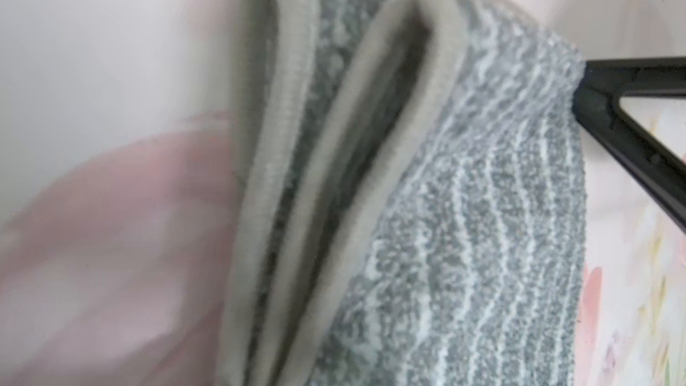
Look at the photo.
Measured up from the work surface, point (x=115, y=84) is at 0 millimeters.
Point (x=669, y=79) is 35 millimeters above the work surface.
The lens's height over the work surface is 82 millimeters.
